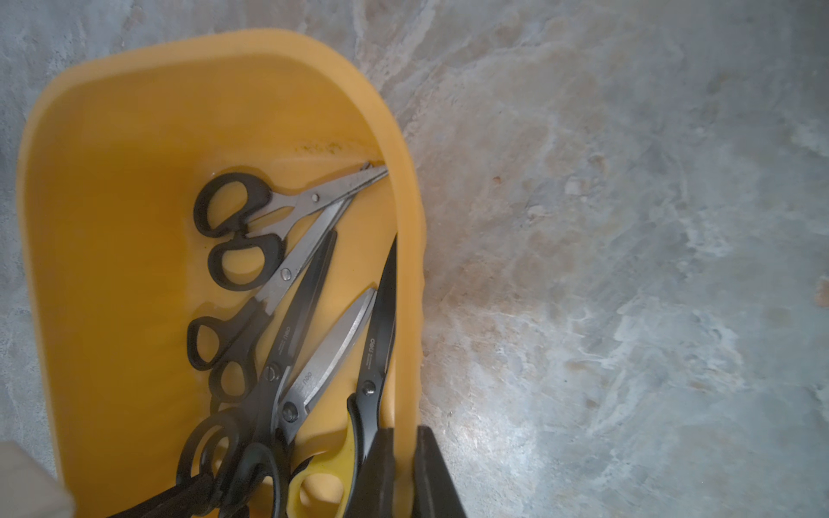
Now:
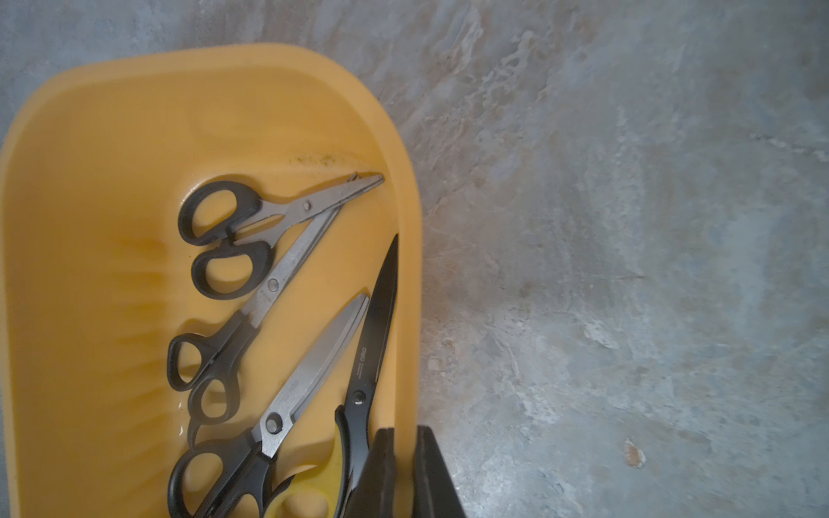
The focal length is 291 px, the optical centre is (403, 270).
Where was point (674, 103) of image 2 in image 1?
out of view
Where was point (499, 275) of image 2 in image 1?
[682, 65]
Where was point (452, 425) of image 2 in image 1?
[586, 258]
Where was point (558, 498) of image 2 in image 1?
[712, 343]
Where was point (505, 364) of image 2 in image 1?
[670, 181]
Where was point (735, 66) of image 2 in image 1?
out of view
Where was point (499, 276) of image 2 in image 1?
[681, 67]
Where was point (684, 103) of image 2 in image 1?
out of view
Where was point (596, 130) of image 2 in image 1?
out of view
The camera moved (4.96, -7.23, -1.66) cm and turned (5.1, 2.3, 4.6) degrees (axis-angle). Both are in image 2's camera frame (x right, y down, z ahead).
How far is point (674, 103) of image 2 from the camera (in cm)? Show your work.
In image 1: out of view, so can't triangulate
Depth by eye ≈ 11.8 cm
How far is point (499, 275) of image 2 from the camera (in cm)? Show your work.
In image 1: (682, 65)
Lens distortion: small, but non-square pixels can throw off triangulation
Depth by eye ≈ 13.7 cm
